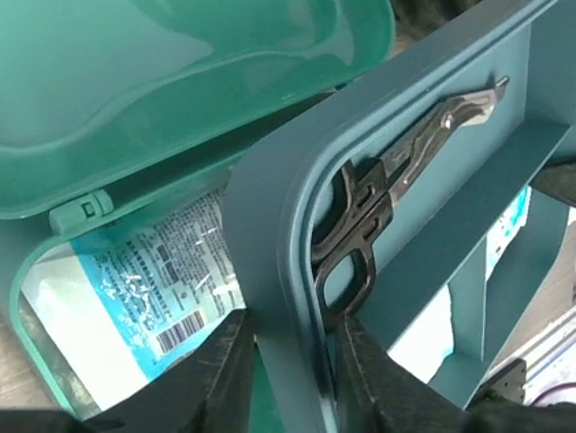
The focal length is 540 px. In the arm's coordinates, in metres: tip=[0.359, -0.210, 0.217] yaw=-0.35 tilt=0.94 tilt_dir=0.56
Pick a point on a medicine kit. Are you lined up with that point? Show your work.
Medicine kit: pixel (108, 89)
Going straight down, the gripper lands at: (107, 253)
Offset right in the image ≈ -0.007 m
Offset up in the image ≈ 0.070 m
Image right, in the arm's axes = (cos(yaw), sin(yaw)) = (cos(-0.35), sin(-0.35)) = (0.939, -0.343)
Image up, in the arm's axes = (-sin(yaw), cos(yaw)) = (0.343, 0.939)
Move = offset right × image right + offset up × image up = -0.007 × (0.939, -0.343) + 0.070 × (0.343, 0.939) = (0.017, 0.068) m
Goal = tip + move = (0.359, -0.210) + (0.017, 0.068) = (0.376, -0.142) m
Distance to move = √(0.017² + 0.068²) = 0.070 m
Lined up (within 0.02 m)? 0.070 ≥ 0.02, so no
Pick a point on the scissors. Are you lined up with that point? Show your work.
Scissors: pixel (367, 199)
Going straight down, the gripper lands at: (107, 253)
Offset right in the image ≈ 0.031 m
Offset up in the image ≈ 0.033 m
Image right, in the arm's axes = (cos(yaw), sin(yaw)) = (cos(-0.35), sin(-0.35)) = (0.939, -0.343)
Image up, in the arm's axes = (-sin(yaw), cos(yaw)) = (0.343, 0.939)
Move = offset right × image right + offset up × image up = 0.031 × (0.939, -0.343) + 0.033 × (0.343, 0.939) = (0.040, 0.020) m
Goal = tip + move = (0.359, -0.210) + (0.040, 0.020) = (0.399, -0.190) m
Distance to move = √(0.040² + 0.020²) = 0.045 m
Lined up (within 0.02 m)? 0.045 ≥ 0.02, so no
